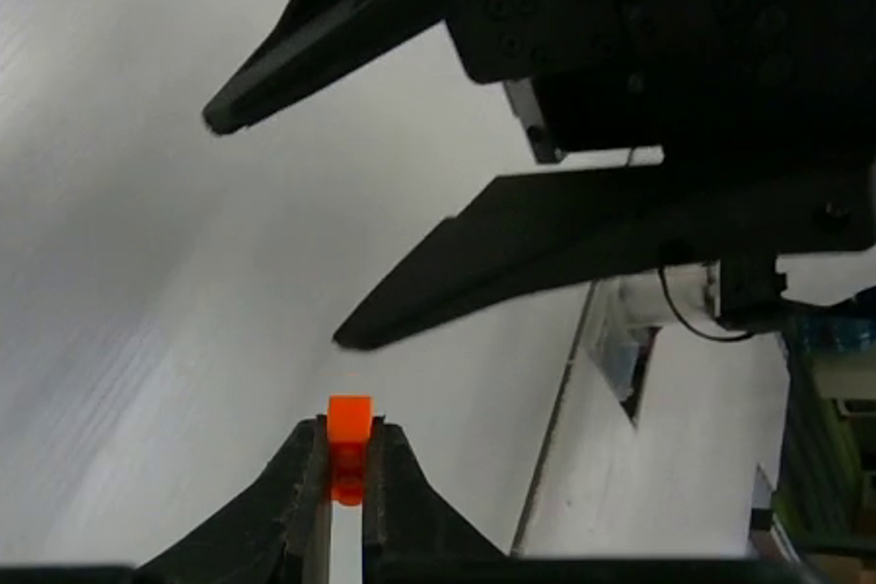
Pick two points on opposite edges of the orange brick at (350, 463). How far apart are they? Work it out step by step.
True size ≈ 2.0 cm
Edges: (350, 396), (350, 505)
Size in the image = 505 − 396 = 109 px
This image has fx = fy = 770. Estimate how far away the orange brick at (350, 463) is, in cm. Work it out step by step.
Distance from the camera = focal length × true size ÷ size in the image = 770 × 2.0 ÷ 109 = 14.1 cm
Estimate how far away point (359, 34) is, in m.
0.151
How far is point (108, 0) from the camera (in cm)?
31.4
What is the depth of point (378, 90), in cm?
44.8
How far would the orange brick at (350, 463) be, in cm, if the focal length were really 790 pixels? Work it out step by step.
Distance from the camera = focal length × true size ÷ size in the image = 790 × 2.0 ÷ 109 = 14.5 cm
